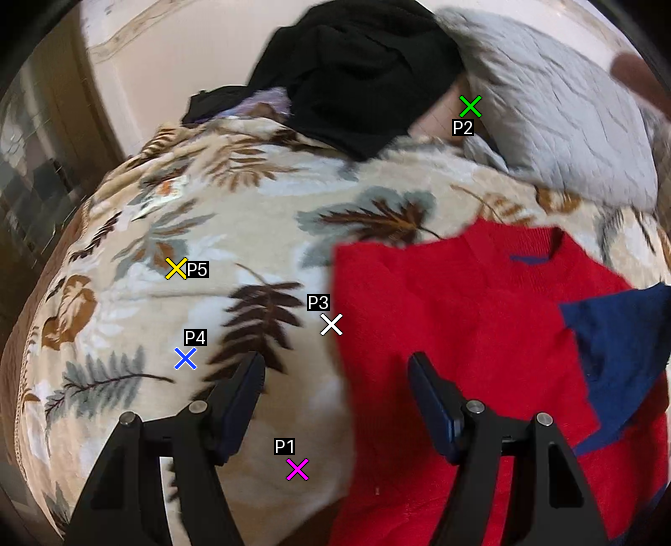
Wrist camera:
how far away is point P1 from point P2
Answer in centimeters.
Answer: 53.1
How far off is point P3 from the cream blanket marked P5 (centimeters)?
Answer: 16.9
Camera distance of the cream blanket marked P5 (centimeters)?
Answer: 22.4
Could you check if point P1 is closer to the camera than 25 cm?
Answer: yes
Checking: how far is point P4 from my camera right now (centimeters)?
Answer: 17.1
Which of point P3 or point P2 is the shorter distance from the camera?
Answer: point P3
